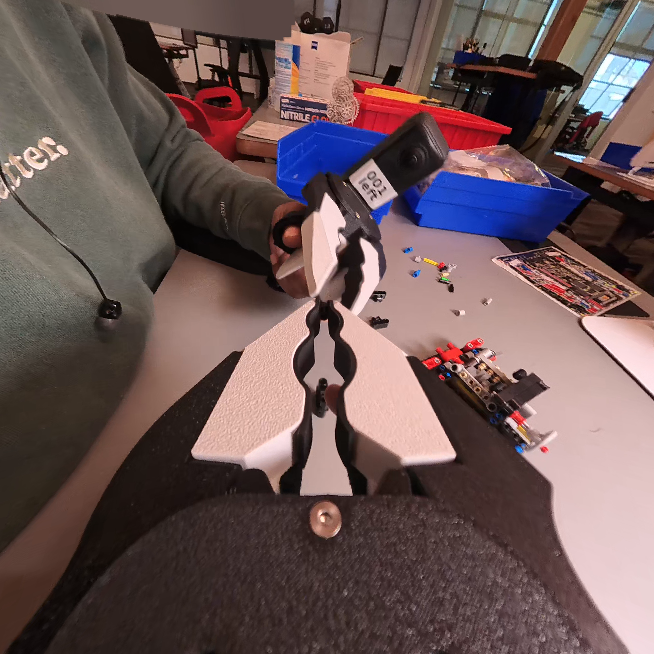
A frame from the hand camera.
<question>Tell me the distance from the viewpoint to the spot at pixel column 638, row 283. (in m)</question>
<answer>1.574 meters.</answer>
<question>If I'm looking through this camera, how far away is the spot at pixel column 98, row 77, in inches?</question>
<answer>9.1 inches.</answer>
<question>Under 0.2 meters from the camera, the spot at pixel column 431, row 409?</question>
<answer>Yes.</answer>
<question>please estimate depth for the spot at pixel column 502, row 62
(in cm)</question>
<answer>248.9 centimeters.</answer>
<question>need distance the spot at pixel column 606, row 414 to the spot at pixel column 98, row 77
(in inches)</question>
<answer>21.8 inches.</answer>
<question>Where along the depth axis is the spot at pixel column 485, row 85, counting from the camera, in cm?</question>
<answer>271.2 centimeters.</answer>
